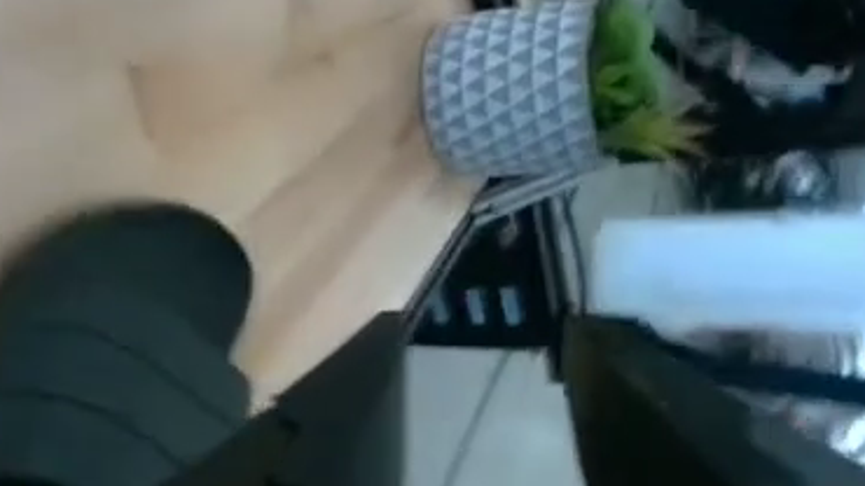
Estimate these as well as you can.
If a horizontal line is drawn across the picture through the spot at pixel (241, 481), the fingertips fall above it.
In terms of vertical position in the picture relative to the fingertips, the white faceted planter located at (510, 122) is further up.
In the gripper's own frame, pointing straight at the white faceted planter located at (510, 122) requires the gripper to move down.
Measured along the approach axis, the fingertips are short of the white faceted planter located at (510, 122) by 40.9 cm.
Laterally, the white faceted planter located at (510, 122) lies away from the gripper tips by 5.0 cm right.
